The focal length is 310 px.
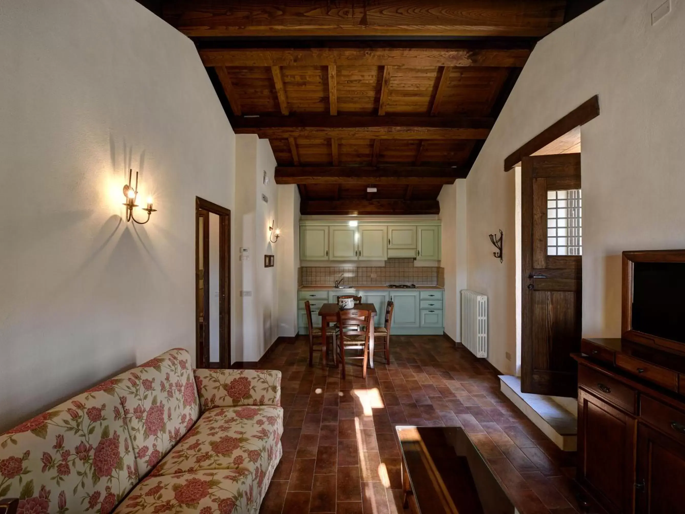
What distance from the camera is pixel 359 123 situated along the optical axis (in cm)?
395

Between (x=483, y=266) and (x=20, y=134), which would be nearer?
(x=20, y=134)

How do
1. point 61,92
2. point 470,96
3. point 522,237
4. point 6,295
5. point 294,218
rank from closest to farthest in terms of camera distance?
1. point 6,295
2. point 61,92
3. point 522,237
4. point 470,96
5. point 294,218

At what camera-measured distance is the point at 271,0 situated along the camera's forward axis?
2.56m

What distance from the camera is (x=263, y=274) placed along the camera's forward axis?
14.6 ft

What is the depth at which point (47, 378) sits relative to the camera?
1.49 metres

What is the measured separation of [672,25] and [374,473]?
10.3 feet

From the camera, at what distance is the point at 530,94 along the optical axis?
3.02m

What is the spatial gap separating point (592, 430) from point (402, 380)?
2159 mm

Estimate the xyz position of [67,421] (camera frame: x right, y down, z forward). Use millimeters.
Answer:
(-1077, 646, 1231)

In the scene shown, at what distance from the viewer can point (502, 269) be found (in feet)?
12.0

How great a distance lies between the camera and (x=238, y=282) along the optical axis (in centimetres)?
400

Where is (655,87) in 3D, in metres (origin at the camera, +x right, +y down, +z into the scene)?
(1.74, -0.94, 1.68)

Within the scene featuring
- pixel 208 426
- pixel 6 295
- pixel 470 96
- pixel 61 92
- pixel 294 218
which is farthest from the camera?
pixel 294 218

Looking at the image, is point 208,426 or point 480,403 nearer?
point 208,426

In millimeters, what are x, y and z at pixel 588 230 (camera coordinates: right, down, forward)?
(1781, -192, 2207)

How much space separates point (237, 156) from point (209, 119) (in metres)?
0.79

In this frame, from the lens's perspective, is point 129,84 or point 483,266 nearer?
point 129,84

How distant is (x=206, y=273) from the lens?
12.4ft

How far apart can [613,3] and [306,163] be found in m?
3.92

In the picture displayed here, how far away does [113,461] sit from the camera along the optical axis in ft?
4.52

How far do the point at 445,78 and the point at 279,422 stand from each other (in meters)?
3.72

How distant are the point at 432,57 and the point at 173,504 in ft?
12.5
